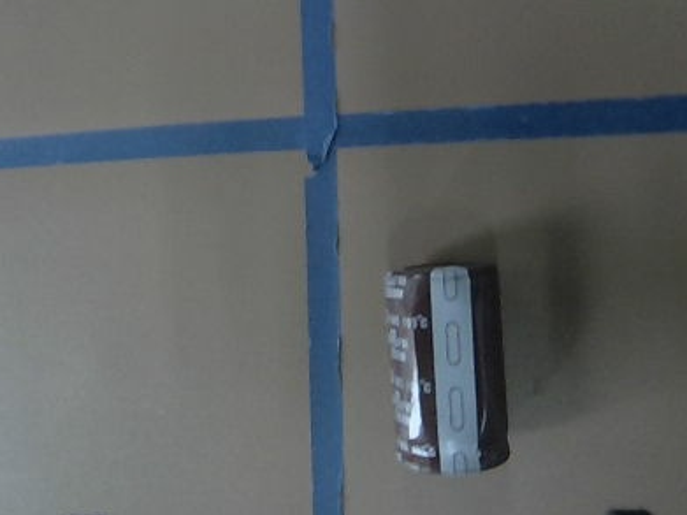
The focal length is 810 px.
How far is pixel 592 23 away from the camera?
0.735ft

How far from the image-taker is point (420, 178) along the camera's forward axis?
0.236m

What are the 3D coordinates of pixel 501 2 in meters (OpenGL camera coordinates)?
(0.044, 0.071, -0.228)

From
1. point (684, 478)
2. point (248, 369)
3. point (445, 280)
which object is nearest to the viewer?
point (445, 280)

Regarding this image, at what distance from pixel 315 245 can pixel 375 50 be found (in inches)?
2.35

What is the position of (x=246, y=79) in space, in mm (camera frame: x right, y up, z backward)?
(-29, 54, -244)

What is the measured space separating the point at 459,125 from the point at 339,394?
87 mm

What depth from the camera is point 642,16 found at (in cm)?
22.2

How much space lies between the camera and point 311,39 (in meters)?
0.239

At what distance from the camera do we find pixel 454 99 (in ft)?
0.763

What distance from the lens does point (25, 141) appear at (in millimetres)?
259

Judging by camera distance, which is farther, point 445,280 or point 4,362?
point 4,362

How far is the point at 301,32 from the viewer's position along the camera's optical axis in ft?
0.786

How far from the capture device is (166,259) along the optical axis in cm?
25.3

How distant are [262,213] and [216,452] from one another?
77 mm

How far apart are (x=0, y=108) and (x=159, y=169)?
0.060m

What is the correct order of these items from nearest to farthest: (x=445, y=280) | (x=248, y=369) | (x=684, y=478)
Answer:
(x=445, y=280) < (x=684, y=478) < (x=248, y=369)

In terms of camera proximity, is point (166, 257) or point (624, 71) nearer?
point (624, 71)

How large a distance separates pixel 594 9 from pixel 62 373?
0.196m

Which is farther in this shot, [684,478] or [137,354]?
[137,354]

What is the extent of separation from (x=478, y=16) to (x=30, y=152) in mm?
147

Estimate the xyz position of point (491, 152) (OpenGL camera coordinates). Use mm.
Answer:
(41, 30, -232)

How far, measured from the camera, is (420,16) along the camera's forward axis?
23.3cm
